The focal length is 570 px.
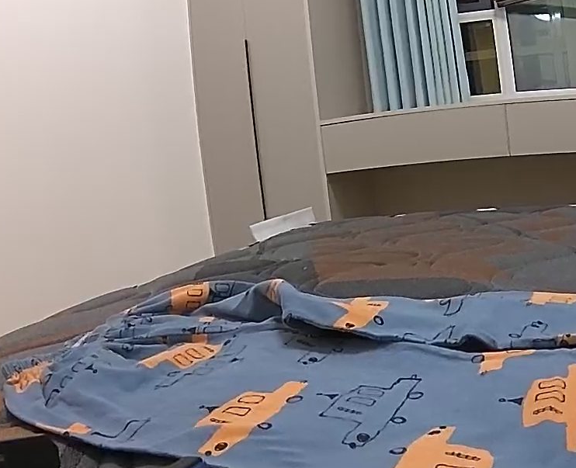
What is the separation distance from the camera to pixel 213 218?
245.8cm

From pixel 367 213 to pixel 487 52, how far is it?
97.2 centimetres

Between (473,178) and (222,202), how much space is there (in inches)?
40.65

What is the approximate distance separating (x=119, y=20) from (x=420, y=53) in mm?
1281

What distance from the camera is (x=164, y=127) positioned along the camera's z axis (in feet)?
7.447

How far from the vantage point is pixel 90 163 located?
6.330 ft

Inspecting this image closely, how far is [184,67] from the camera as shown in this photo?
236.9cm

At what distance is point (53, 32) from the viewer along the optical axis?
1.791 m

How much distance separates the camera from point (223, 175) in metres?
2.408

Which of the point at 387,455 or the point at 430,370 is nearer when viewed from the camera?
the point at 387,455

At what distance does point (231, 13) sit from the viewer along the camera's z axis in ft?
7.542

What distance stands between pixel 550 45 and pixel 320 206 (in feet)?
4.561

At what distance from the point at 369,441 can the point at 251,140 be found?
213.8cm

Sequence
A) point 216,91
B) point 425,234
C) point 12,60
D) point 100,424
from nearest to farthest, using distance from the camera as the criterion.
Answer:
point 100,424
point 425,234
point 12,60
point 216,91

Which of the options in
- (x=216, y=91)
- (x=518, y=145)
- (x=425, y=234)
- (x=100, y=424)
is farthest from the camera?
(x=216, y=91)

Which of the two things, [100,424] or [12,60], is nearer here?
[100,424]

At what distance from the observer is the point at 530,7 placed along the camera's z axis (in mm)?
2470

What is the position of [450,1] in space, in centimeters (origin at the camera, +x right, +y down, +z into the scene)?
(67.1, -105.6, 235.3)

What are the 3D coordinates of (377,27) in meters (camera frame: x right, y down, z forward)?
(0.373, -0.954, 2.503)

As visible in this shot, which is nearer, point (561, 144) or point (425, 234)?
point (425, 234)

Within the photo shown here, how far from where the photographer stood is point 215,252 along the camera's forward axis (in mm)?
2475

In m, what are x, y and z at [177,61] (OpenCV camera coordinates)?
(-0.482, -0.729, 2.334)

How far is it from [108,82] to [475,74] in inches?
63.88
